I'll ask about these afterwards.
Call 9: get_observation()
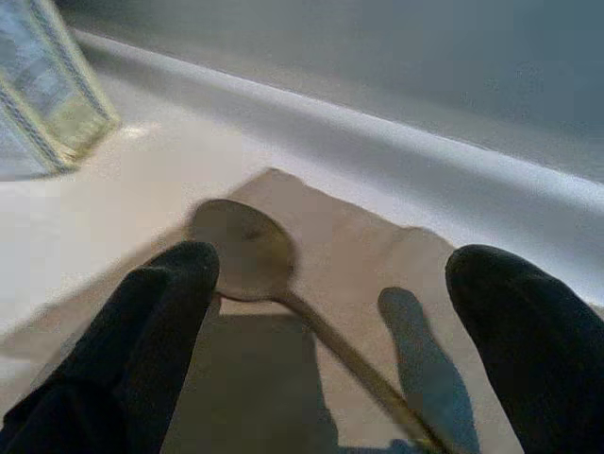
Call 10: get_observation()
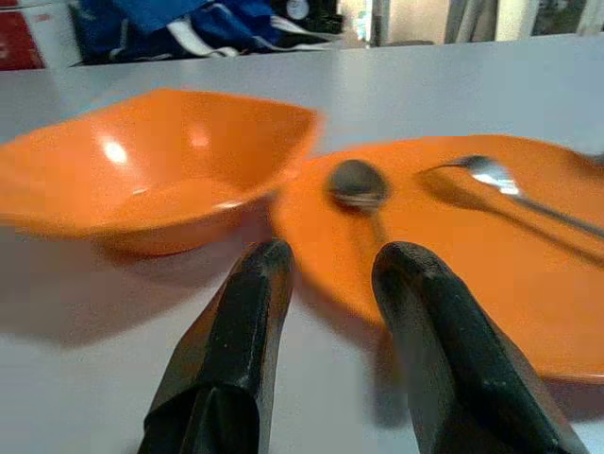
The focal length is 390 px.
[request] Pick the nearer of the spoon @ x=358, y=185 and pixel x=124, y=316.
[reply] Pixel x=124, y=316
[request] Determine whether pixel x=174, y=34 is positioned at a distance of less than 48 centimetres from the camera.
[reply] Nope
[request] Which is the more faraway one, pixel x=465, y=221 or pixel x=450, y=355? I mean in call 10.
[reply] Pixel x=465, y=221
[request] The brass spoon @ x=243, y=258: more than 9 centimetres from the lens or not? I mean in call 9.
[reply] Yep
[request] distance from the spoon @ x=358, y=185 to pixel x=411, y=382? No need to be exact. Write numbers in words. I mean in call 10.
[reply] Twenty centimetres
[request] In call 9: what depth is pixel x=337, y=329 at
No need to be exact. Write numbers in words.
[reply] Fourteen centimetres
